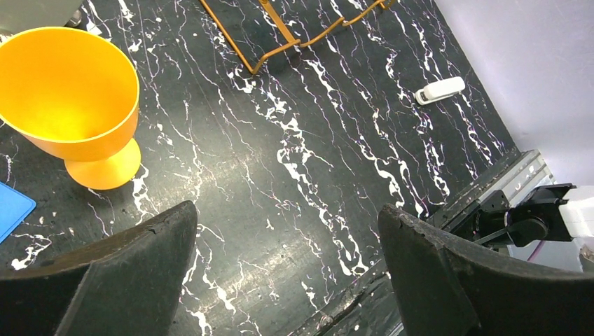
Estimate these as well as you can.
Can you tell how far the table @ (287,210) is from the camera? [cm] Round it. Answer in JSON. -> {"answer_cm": 41}
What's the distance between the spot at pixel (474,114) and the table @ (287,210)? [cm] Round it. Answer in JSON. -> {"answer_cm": 48}
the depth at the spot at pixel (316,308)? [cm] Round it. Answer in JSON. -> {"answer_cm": 40}
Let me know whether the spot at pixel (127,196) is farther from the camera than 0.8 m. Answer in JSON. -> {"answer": false}
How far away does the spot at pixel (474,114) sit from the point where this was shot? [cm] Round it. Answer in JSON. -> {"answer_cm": 64}
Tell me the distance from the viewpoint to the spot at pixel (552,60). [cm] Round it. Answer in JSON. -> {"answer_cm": 59}
